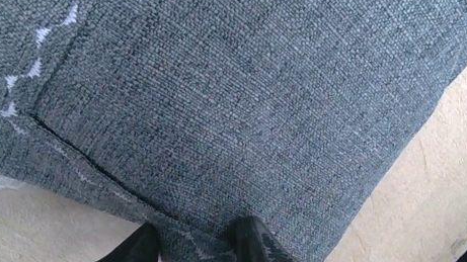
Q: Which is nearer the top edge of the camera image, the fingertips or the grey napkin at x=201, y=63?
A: The grey napkin at x=201, y=63.
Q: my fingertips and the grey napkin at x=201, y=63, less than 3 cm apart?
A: No.
